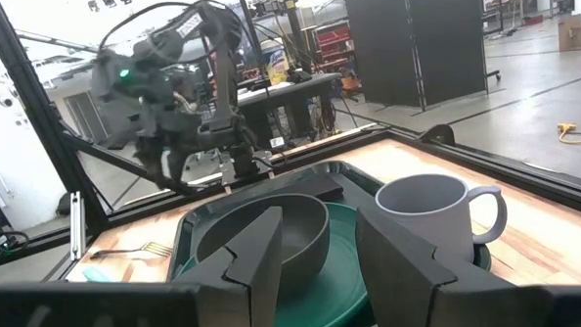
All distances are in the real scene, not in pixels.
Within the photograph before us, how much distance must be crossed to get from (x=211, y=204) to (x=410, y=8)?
394.5cm

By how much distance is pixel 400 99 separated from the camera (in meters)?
4.31

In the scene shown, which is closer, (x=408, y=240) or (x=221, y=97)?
(x=408, y=240)

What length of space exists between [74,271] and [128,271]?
0.14 m

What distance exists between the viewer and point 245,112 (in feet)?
4.30

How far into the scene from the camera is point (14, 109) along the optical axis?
3.36 m

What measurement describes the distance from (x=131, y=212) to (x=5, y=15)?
46.1cm

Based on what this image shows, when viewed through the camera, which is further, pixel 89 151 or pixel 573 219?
pixel 89 151

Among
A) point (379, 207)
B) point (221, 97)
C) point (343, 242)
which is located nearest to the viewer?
point (379, 207)

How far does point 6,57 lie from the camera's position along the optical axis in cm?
60.7

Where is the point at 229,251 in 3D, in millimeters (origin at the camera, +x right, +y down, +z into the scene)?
(-14, 20, 72)

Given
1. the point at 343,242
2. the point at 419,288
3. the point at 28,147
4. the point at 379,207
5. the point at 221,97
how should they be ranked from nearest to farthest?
the point at 419,288, the point at 379,207, the point at 343,242, the point at 221,97, the point at 28,147

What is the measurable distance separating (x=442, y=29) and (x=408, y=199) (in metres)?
4.20

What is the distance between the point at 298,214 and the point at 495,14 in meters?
5.51

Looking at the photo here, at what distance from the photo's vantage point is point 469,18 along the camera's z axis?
3781 mm

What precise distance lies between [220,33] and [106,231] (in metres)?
0.52

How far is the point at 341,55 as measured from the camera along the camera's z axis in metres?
4.19

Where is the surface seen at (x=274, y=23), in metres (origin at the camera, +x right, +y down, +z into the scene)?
(-0.082, -0.707, 1.592)

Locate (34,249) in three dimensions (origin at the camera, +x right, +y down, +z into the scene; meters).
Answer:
(-0.587, 0.196, 0.715)

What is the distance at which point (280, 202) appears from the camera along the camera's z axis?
1.304ft

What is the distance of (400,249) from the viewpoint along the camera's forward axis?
0.07 meters

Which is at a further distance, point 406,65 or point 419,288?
point 406,65

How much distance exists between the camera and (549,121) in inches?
119.10
